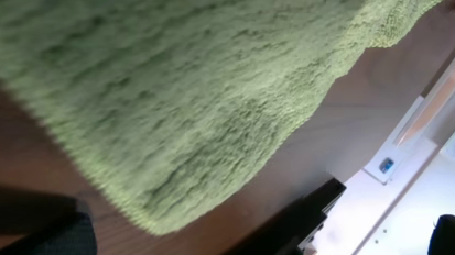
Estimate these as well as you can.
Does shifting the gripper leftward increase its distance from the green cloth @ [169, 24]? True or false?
False.

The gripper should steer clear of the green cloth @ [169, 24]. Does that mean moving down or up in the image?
down

